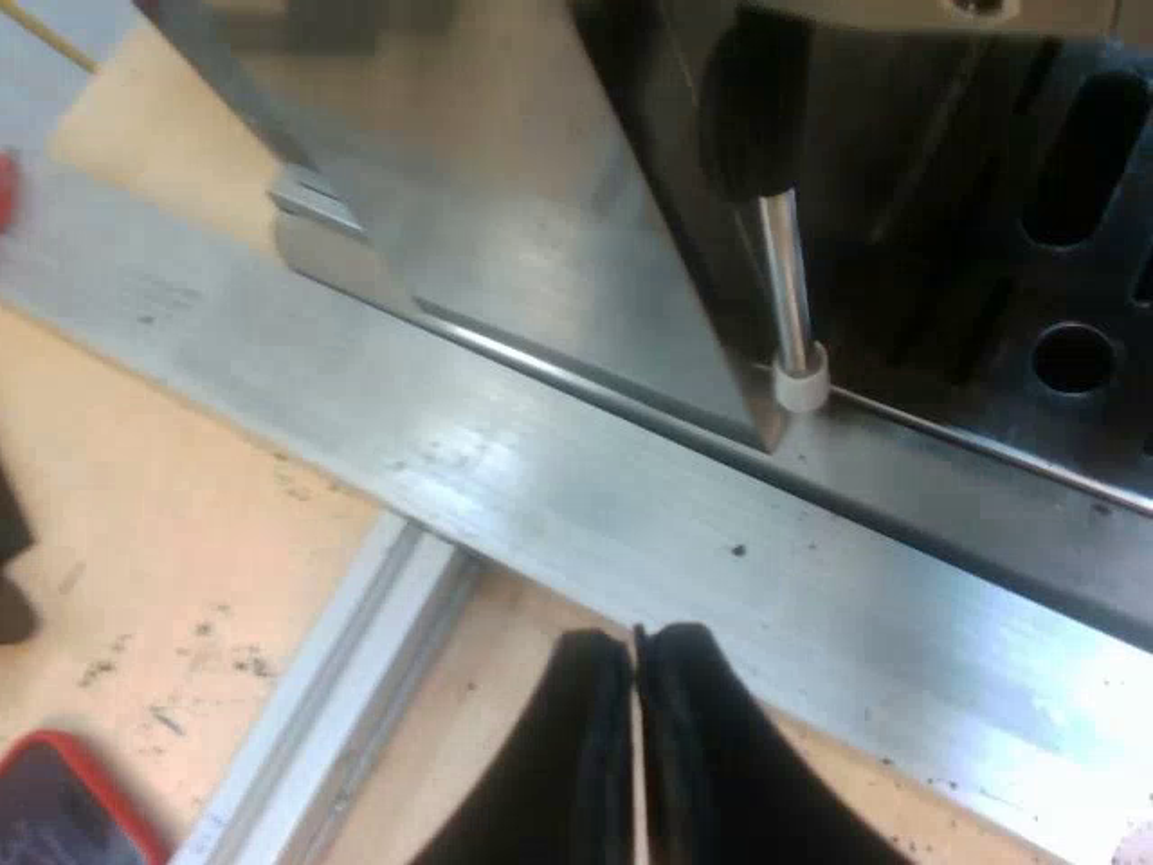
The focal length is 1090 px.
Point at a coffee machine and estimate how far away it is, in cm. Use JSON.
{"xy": [523, 217], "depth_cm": 23.2}
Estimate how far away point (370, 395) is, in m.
0.32
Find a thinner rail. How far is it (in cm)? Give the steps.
Position in the image: (343, 685)
Edge pixels: (279, 684), (381, 745)
Apparent span = √((381 - 279)² + (745 - 684)²) = 119 px
Physical span ≈ 3.5 cm
Depth = focal length · physical span / apparent span = 1090 · 3.5 / 119 = 32.1 cm
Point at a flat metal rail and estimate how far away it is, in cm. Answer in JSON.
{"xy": [721, 541], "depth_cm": 27.9}
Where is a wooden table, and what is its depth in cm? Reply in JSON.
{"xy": [163, 541], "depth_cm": 37.0}
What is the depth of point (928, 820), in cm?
28.9
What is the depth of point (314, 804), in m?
0.31
